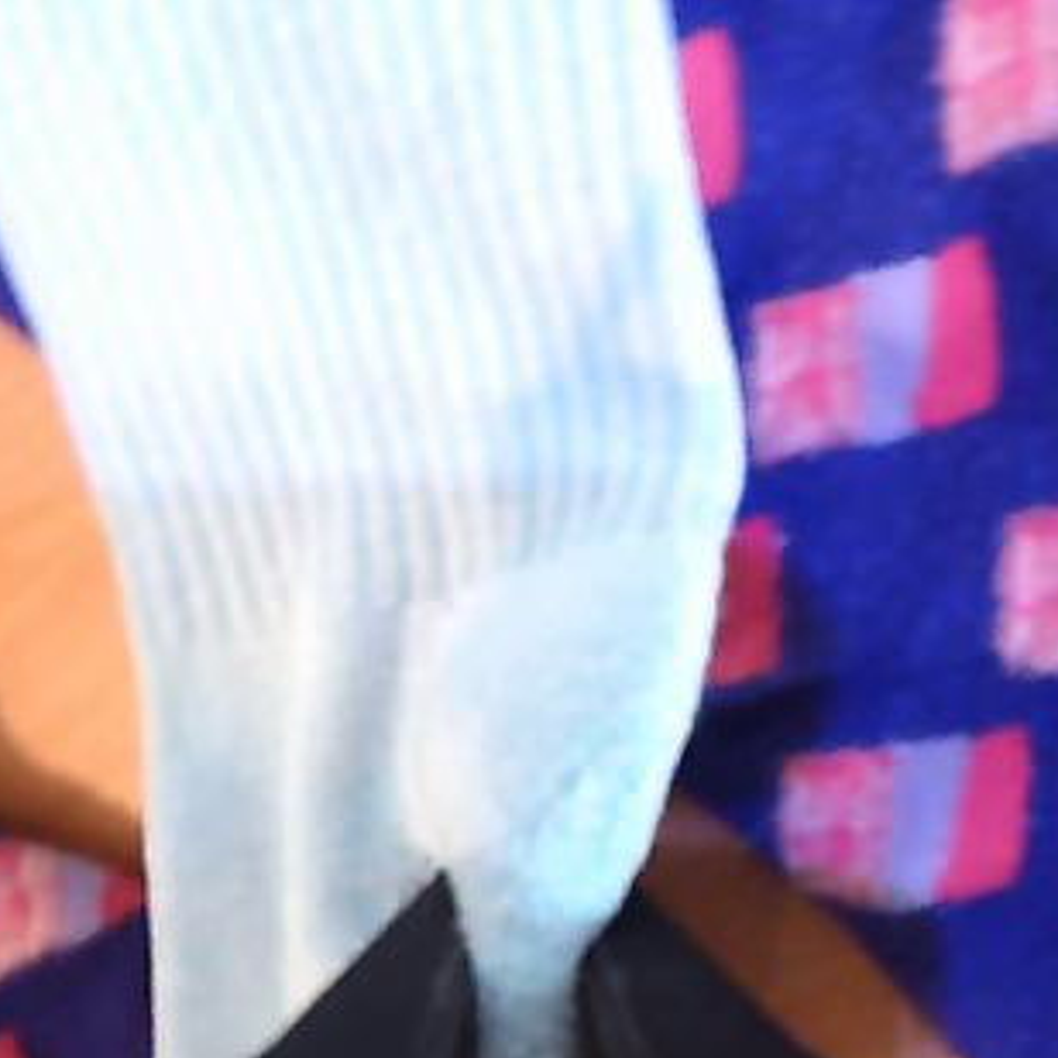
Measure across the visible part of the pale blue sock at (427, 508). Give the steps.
Real size ≈ 6.0 cm
Endpoints: (118, 562), (744, 454)
Size in the image = √((744 - 118)² + (562 - 454)²) = 635 px
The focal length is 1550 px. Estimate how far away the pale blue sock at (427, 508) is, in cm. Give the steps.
Distance = focal length · real size / size in the image = 1550 · 6.0 / 635 = 14.6 cm
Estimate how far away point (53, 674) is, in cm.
17.8
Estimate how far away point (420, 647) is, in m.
0.14
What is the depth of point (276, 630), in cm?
14.8
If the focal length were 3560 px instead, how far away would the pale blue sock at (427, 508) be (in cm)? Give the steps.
Distance = focal length · real size / size in the image = 3560 · 6.0 / 635 = 33.6 cm
